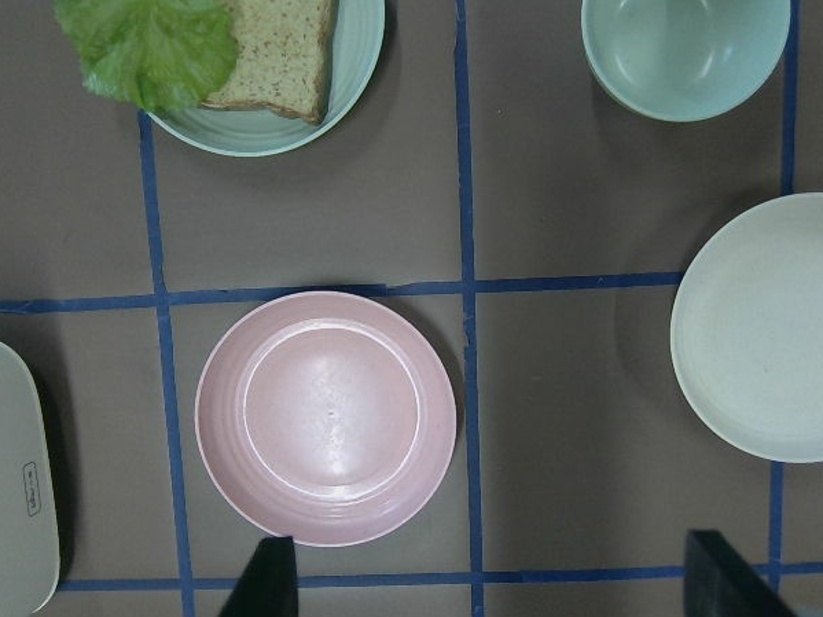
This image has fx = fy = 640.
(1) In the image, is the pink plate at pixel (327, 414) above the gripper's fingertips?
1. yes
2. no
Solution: 1
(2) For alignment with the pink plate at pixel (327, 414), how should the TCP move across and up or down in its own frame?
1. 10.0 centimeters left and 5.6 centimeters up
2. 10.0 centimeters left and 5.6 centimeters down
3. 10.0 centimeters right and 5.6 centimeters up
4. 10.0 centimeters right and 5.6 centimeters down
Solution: 2
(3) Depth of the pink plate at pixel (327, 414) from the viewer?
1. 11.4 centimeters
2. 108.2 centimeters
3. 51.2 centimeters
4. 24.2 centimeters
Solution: 3
